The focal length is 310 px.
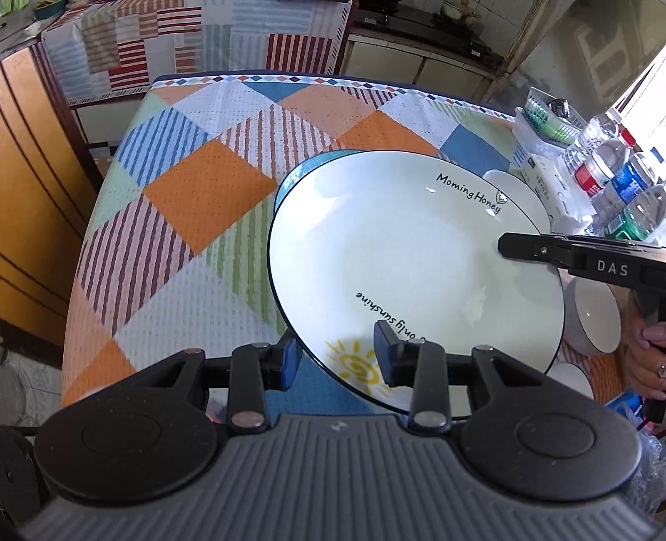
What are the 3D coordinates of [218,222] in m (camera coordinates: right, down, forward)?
(-0.124, -0.036, 0.310)

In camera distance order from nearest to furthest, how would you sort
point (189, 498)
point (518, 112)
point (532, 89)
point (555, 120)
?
point (189, 498) < point (555, 120) < point (532, 89) < point (518, 112)

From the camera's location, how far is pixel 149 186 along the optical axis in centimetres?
31.5

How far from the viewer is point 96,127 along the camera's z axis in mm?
1064

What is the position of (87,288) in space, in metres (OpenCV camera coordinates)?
(-0.254, 0.033, 0.240)

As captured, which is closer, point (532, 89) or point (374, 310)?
point (374, 310)

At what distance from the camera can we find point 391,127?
1.489 feet

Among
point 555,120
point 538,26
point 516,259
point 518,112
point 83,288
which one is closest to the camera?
point 516,259

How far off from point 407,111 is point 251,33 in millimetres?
856

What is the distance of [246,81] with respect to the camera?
451mm

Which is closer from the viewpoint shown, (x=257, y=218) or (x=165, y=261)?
(x=165, y=261)

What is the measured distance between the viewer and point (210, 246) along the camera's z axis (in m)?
0.295

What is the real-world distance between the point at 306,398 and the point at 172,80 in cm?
53.9

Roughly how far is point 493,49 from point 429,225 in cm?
155.6

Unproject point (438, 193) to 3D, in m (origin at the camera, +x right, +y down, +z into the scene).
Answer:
(0.072, -0.044, 0.206)

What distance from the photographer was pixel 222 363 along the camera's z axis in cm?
9.0

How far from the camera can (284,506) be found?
0.038 m

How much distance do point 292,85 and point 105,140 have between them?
1.310 metres

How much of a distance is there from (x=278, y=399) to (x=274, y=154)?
11.24 inches

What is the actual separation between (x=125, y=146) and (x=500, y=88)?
1.326m

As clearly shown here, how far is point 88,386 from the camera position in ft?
0.645

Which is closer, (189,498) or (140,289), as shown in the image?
(189,498)

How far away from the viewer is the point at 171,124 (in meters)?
0.371
